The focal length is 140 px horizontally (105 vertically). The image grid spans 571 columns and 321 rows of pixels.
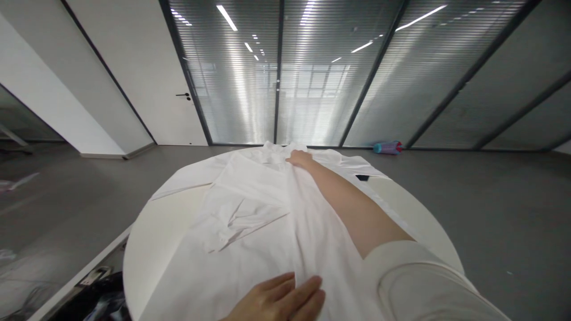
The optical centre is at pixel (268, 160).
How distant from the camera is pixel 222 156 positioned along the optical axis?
2.054 ft

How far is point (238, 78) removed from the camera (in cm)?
324.8

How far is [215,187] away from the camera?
0.45 meters

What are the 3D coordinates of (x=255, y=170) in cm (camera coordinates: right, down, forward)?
(-4.9, 4.8, 52.9)

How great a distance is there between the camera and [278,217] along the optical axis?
34.9cm

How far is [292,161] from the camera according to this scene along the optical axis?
1.724ft

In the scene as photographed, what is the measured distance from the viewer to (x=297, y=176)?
455 millimetres

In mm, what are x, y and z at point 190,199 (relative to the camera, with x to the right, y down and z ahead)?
(-231, 150, 417)

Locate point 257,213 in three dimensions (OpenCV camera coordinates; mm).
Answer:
(-28, 179, 361)

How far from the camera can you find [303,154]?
507 millimetres

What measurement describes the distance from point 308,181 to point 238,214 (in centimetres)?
23.0

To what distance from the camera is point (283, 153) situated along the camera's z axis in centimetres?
66.8

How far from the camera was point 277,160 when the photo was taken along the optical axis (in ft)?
1.99
